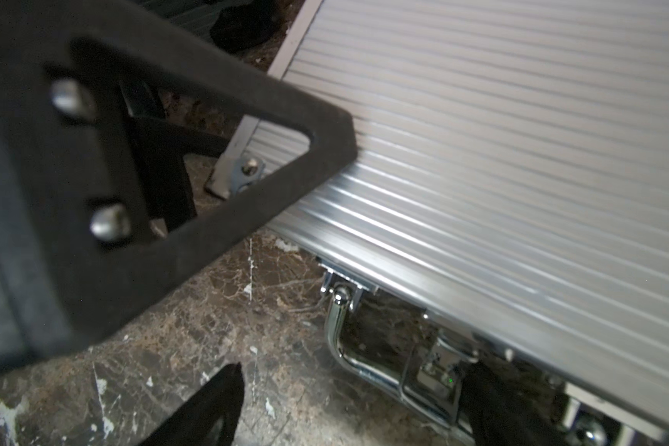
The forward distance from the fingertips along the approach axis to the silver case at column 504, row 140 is 2.2 cm.
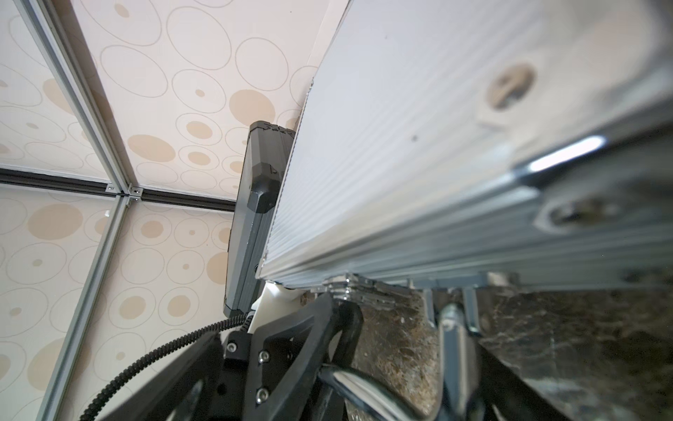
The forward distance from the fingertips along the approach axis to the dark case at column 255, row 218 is 23.2 cm.
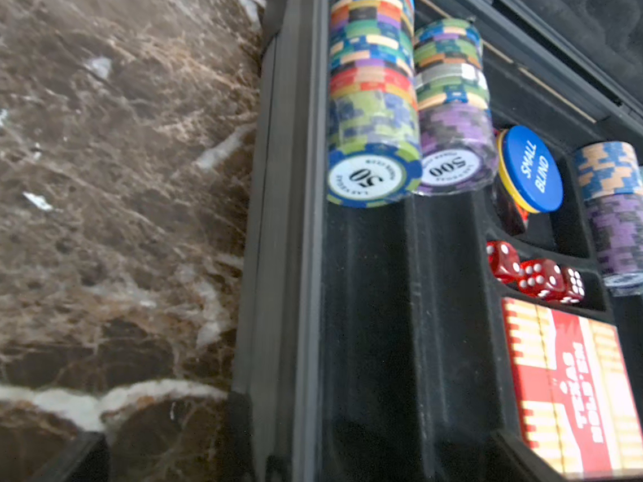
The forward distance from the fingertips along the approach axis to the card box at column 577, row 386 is 5.9 cm.
